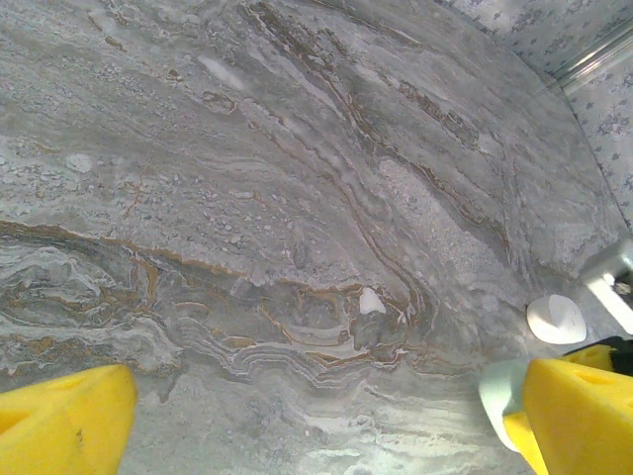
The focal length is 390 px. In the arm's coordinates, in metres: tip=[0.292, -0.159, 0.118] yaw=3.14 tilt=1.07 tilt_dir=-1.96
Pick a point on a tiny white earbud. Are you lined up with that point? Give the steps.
Tiny white earbud: pixel (556, 320)
Where the gripper would land if lowered vertically: (192, 414)
Offset right in the picture ≈ 0.290 m
Offset up in the picture ≈ 0.084 m
Picture right, in the arm's axes = (cos(yaw), sin(yaw)) = (cos(3.14), sin(3.14)) = (-1.000, 0.002)
Picture up, in the arm's axes = (-sin(yaw), cos(yaw)) = (-0.002, -1.000)
Move = offset right × picture right + offset up × picture up = 0.290 × (-1.000, 0.002) + 0.084 × (-0.002, -1.000) = (-0.290, -0.083) m
Goal = tip + move = (0.292, -0.159) + (-0.290, -0.083) = (0.002, -0.242) m
Length of the move = √((-0.290)² + (-0.083)²) = 0.302 m
Lined up (within 0.02 m)? 0.302 ≥ 0.02, so no
